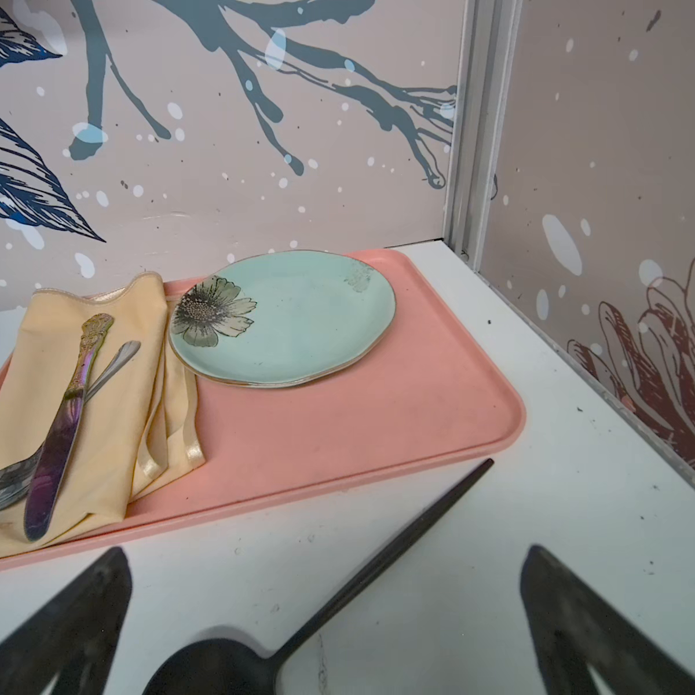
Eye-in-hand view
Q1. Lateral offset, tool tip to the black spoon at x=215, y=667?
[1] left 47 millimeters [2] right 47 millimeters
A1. [1] left 47 millimeters

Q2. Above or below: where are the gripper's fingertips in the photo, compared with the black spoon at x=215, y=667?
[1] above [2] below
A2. [1] above

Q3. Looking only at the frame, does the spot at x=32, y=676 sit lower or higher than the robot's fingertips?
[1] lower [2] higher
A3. [1] lower

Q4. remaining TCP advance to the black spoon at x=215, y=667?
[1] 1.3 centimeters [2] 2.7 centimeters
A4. [2] 2.7 centimeters

